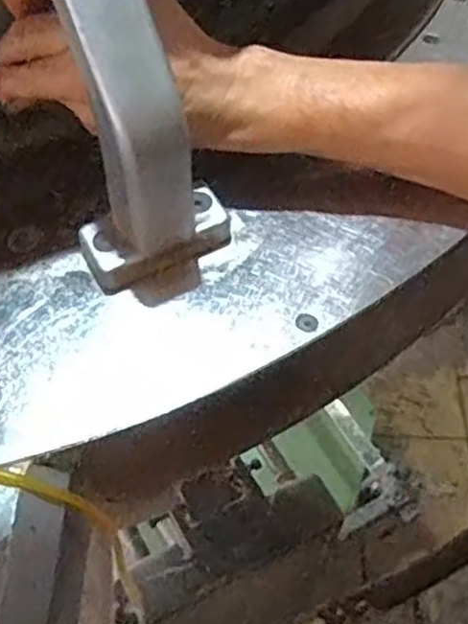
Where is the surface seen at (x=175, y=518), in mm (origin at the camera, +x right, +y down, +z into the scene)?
(-61, 209, 734)

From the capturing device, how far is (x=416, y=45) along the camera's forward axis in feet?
1.67

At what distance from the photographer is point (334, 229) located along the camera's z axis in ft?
1.35

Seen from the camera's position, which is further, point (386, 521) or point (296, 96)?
point (386, 521)

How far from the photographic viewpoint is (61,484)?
1.100ft

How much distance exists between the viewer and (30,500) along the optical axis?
0.33 meters

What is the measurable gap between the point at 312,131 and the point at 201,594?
1.726 ft

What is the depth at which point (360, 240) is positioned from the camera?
408 mm

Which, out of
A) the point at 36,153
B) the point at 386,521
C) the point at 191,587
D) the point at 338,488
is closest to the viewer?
the point at 36,153

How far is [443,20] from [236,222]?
0.770ft

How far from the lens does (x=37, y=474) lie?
0.33 meters

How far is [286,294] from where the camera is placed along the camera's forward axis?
1.290 feet

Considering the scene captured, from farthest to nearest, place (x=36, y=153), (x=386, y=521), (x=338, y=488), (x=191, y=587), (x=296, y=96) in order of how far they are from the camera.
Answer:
(x=338, y=488) > (x=386, y=521) > (x=191, y=587) > (x=36, y=153) > (x=296, y=96)

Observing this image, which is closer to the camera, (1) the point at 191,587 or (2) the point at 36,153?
(2) the point at 36,153

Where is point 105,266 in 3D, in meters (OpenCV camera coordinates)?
(-0.070, -0.024, 0.377)

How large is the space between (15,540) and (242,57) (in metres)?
0.27

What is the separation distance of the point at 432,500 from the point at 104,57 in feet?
4.68

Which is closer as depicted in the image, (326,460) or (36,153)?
(36,153)

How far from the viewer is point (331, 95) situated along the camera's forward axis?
37.9 cm

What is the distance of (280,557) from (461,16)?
1.772ft

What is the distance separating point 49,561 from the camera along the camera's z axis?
32.4 cm

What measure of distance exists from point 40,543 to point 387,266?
0.751ft

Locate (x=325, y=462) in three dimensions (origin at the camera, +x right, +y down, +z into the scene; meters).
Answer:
(0.159, 0.267, 1.308)
